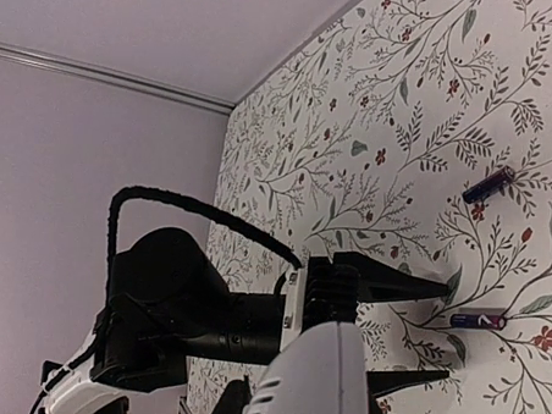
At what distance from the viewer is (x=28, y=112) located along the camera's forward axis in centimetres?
84.7

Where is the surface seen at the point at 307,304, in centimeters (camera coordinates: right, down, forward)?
(1.5, 4.9, 20.4)

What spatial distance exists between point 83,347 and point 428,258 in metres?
0.33

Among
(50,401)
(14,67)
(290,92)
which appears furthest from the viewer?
(14,67)

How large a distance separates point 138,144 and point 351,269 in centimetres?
84.8

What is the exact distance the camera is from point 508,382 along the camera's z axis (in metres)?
0.22

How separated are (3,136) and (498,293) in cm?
99.2

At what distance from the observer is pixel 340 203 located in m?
0.46

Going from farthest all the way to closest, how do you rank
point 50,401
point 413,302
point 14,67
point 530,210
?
point 14,67 → point 50,401 → point 413,302 → point 530,210

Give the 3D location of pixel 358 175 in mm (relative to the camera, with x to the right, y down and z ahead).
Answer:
(87, -33, 435)

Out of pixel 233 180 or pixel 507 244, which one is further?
pixel 233 180

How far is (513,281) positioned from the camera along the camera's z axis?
0.784 ft

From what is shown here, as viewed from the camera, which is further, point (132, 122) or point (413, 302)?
point (132, 122)

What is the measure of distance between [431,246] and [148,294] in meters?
0.22

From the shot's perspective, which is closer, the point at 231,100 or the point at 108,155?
the point at 108,155

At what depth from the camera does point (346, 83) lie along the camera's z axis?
493 millimetres

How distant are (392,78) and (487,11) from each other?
0.13 metres

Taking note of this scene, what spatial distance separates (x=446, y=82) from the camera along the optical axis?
1.084ft

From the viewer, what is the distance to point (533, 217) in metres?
0.23

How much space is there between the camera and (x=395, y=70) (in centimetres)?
40.4

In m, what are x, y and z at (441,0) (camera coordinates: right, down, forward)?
(0.160, -0.198, 0.347)

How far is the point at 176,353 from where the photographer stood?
0.32 metres

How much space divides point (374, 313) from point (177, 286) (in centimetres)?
19.7
